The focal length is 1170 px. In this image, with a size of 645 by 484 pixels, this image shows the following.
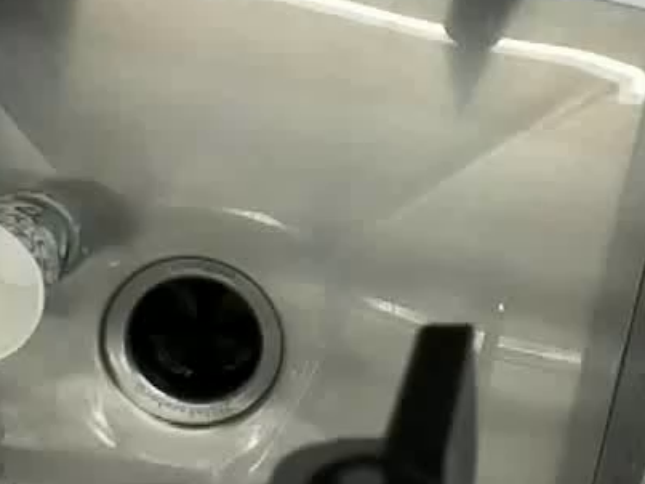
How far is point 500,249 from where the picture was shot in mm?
754

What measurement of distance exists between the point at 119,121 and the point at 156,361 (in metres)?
0.16

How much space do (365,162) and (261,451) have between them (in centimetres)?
20.9

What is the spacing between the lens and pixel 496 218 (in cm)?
75.0

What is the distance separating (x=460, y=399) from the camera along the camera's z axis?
136mm

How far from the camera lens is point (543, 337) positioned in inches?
30.14

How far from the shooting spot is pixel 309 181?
760 mm

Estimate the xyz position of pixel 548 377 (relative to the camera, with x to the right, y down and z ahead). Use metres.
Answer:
(0.150, 0.091, 0.772)

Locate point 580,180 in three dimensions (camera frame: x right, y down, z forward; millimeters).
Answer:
(163, -40, 735)

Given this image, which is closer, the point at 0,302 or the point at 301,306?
the point at 0,302

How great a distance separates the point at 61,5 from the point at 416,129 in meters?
0.22

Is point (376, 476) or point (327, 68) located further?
point (327, 68)

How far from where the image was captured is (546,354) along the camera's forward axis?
769 millimetres

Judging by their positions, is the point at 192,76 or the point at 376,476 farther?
the point at 192,76

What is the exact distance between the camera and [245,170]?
76.4cm

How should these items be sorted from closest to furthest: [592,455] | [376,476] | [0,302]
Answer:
[376,476]
[0,302]
[592,455]

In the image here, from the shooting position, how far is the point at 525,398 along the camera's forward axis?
0.78 m

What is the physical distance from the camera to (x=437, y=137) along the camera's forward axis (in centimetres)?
74.1

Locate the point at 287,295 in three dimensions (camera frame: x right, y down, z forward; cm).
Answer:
(-2.1, 3.5, 78.2)

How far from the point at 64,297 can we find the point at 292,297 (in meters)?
0.14

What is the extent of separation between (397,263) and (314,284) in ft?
0.18

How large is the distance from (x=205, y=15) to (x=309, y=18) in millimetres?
62

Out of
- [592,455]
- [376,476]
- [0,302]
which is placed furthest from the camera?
[592,455]
